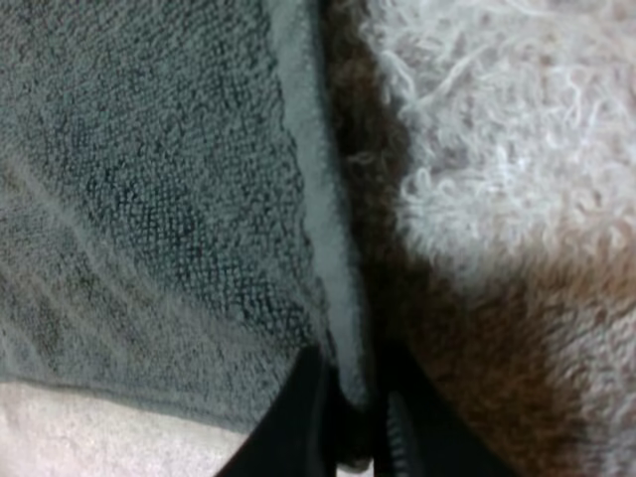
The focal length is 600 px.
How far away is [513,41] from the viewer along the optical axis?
90 mm

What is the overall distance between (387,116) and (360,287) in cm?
3.0

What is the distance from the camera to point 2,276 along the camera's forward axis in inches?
8.73

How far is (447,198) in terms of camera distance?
0.104 m

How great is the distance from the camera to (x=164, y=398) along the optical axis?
0.180m

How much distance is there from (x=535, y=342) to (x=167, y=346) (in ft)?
0.335

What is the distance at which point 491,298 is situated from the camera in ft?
0.342

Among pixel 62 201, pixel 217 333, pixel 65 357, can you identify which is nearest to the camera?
pixel 217 333

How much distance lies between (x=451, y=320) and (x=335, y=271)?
0.077 ft

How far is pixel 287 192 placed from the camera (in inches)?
4.66

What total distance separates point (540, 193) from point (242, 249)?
0.063 meters

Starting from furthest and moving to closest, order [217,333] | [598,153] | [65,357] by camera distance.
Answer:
[65,357]
[217,333]
[598,153]

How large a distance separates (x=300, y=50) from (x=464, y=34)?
2.8 centimetres

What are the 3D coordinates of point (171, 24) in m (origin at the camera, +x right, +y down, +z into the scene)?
(-0.032, -0.046, 0.127)

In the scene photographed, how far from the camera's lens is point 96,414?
0.218 metres

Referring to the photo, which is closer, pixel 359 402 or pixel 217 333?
pixel 359 402

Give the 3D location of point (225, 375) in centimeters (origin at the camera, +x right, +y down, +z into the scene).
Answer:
(-2.5, 3.2, 15.3)

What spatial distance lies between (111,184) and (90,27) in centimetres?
3.8

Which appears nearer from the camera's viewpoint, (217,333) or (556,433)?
(556,433)

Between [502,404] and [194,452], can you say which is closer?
[502,404]

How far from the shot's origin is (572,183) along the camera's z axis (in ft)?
0.296

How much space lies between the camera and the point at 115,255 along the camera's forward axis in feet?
0.535

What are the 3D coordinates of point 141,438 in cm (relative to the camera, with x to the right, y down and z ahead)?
(-6.1, 6.3, 20.1)
